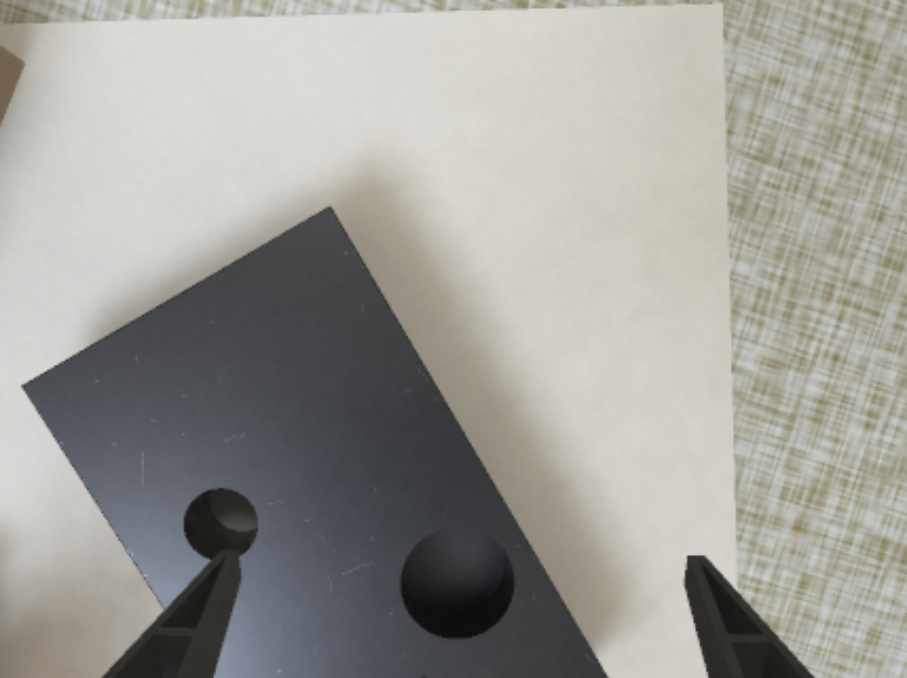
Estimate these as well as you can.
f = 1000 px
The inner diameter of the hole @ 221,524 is 0.023 m.
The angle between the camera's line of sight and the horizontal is 86 degrees.
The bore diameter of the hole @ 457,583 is 0.037 m.
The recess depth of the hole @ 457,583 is 0.029 m.
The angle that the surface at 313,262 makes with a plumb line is 90 degrees.
